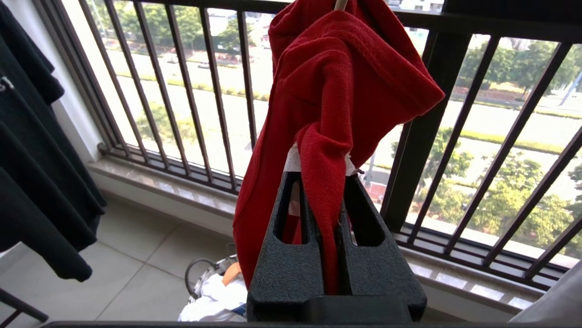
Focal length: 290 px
<question>Estimate depth: the balcony railing located at <190, 91>. (Unit: feet) Answer in a sentence.</question>
<answer>I'd estimate 4.0 ft.</answer>
<question>Estimate depth: the spot at <502, 123>. (Unit: feet) Answer in a sentence.</question>
<answer>I'd estimate 2.5 ft.</answer>
<question>Estimate depth: the spot at <113, 305>. (Unit: feet) Answer in a sentence.</question>
<answer>I'd estimate 4.2 ft.</answer>
<question>Estimate depth: the spot at <168, 166>. (Unit: feet) Answer in a sentence.</question>
<answer>I'd estimate 5.0 ft.</answer>
